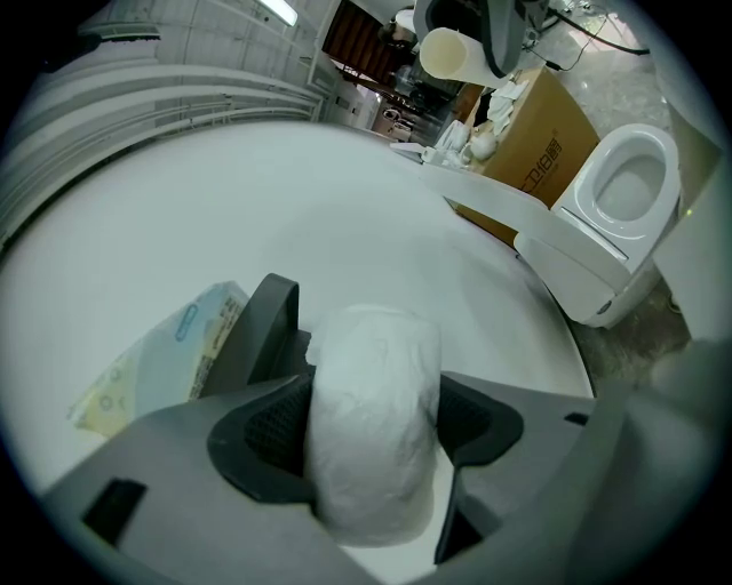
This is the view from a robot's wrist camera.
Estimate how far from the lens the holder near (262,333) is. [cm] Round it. ~10cm
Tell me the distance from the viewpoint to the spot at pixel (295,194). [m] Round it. ~0.34m
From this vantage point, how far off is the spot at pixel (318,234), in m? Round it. ~0.28m
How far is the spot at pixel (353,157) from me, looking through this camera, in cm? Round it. ~74cm
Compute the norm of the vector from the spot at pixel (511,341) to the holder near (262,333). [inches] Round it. ~16in
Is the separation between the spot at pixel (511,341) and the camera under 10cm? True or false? false
